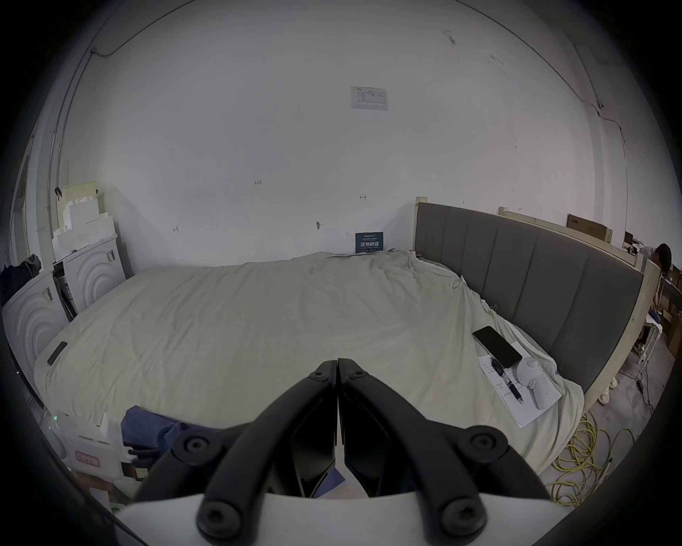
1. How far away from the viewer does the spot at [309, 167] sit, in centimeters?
105 cm
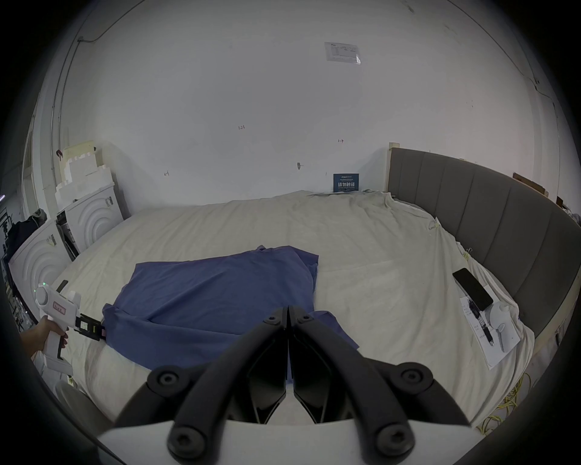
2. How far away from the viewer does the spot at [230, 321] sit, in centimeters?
32 cm
